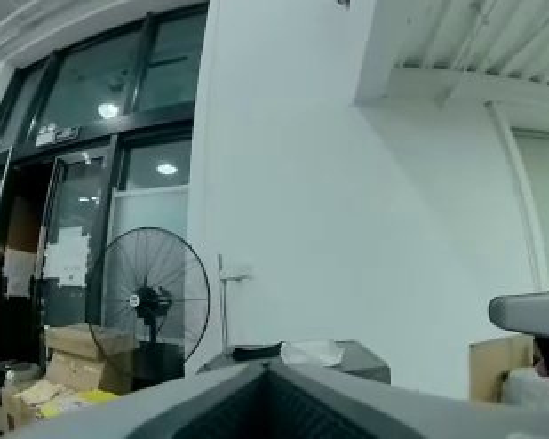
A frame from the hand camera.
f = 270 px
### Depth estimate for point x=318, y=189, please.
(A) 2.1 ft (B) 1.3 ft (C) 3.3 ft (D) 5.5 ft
D

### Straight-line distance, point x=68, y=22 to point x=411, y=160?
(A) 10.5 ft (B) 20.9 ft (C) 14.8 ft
C

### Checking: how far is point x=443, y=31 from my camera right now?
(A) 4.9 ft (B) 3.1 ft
A

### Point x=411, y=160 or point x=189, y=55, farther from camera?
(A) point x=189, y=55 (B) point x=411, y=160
A

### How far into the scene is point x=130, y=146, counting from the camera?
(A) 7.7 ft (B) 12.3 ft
A

